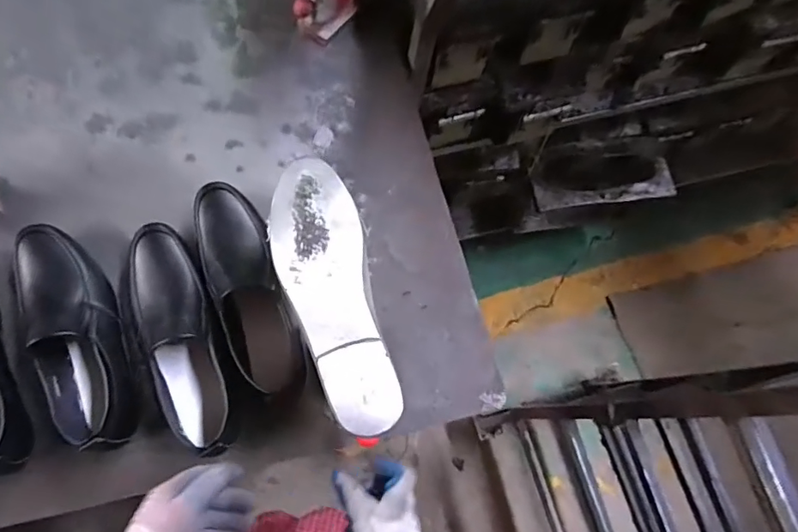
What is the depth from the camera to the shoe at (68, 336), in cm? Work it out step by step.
Opposite edges: (46, 224), (93, 446)
True span across the view ≈ 28.3 cm
Apparent span = √((93 - 46)² + (446 - 224)²) = 227 px
Focal length ≈ 500 px
Depth = focal length × true span / apparent span = 500 × 28.3 / 227 = 62.3 cm
